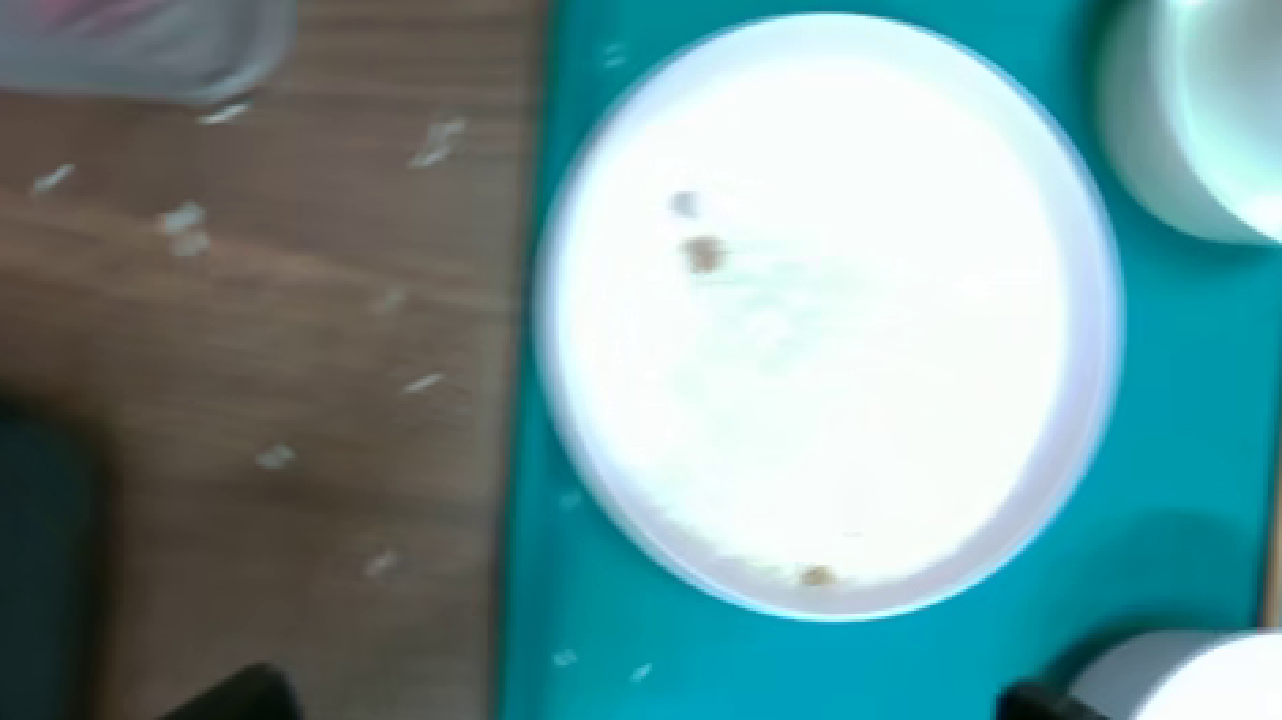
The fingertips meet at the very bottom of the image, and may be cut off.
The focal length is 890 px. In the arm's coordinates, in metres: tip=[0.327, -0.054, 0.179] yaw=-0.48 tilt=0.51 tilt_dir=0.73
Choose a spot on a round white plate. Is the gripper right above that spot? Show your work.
Round white plate: pixel (830, 244)
Going straight down, the gripper lands at: (530, 520)
Gap right in the image: about 0.094 m
Gap up in the image: about 0.088 m
Image right, in the arm's axes = (cos(yaw), sin(yaw)) = (cos(-0.48), sin(-0.48)) = (0.887, -0.462)
Image up, in the arm's axes = (-sin(yaw), cos(yaw)) = (0.462, 0.887)
Move = gap right * image right + gap up * image up = 0.094 * (0.887, -0.462) + 0.088 * (0.462, 0.887) = (0.124, 0.035) m
New position = tip + move = (0.327, -0.054) + (0.124, 0.035) = (0.451, -0.019) m
Distance to move = sqrt(0.124^2 + 0.035^2) = 0.129 m
Lined up (within 0.02 m)? 0.129 >= 0.02, so no
